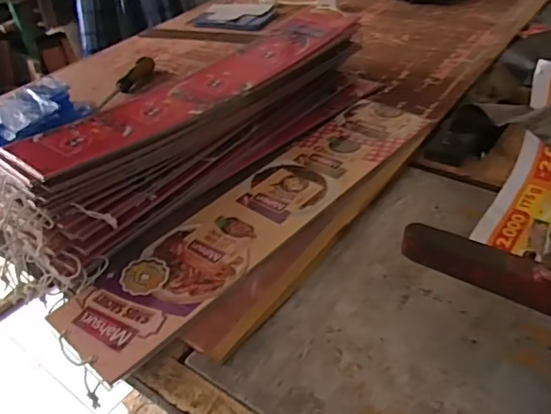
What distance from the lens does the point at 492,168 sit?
68.9cm

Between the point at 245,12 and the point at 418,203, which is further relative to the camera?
the point at 245,12

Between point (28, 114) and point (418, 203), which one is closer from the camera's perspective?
point (418, 203)

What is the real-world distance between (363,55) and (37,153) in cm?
61.8

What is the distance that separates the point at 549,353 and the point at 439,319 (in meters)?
0.099

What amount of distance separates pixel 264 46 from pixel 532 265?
0.534 m

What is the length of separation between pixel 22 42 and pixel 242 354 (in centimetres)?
241.9

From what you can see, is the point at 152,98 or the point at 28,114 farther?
the point at 28,114

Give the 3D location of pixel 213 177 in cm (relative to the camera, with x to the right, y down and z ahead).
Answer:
(-8.3, -4.0, 69.4)

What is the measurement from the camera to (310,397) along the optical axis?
17.93 inches

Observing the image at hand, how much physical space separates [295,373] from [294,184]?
0.273 meters

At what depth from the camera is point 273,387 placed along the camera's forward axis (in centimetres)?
46.8

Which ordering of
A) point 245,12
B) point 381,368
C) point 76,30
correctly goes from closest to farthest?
point 381,368, point 245,12, point 76,30

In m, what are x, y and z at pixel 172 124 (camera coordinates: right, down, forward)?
(-0.126, -0.102, 0.638)

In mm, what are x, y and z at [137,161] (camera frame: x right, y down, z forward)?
(-161, -53, 603)

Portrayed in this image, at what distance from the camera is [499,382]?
1.487ft

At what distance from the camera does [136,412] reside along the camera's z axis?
145.5cm

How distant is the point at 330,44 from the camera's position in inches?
31.15

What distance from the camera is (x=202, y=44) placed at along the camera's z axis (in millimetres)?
1151

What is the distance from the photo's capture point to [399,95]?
0.850 m

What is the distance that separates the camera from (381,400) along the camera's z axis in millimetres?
449

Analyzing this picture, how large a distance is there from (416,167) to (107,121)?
0.407 metres

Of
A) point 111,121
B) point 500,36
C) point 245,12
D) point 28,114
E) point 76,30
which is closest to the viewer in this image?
point 111,121
